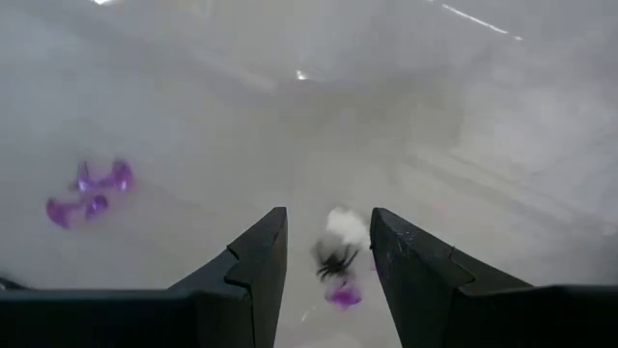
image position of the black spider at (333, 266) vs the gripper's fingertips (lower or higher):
lower
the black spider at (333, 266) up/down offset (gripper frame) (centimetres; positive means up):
-7.6
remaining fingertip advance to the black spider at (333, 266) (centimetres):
7.8
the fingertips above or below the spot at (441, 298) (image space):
above
